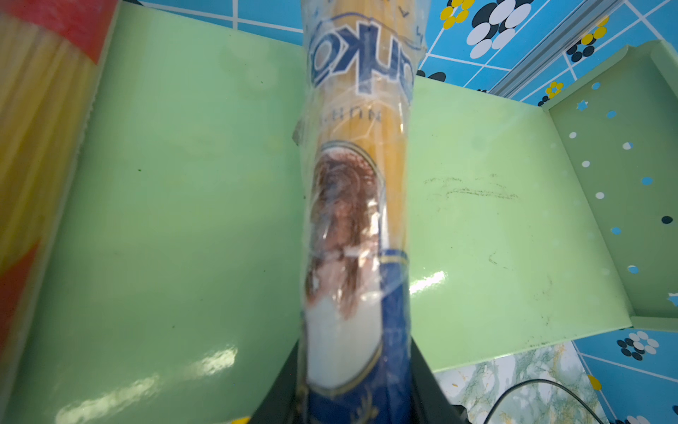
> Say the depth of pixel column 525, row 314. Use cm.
15.1 centimetres.
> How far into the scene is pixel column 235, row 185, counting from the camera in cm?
11.9 centimetres.
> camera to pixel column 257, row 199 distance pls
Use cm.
12.0 centimetres.
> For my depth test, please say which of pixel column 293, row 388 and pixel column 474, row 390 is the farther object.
Pixel column 474, row 390.
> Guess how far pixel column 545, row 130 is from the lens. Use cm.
23.8 centimetres.
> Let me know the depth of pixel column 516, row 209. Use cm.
18.3 centimetres.
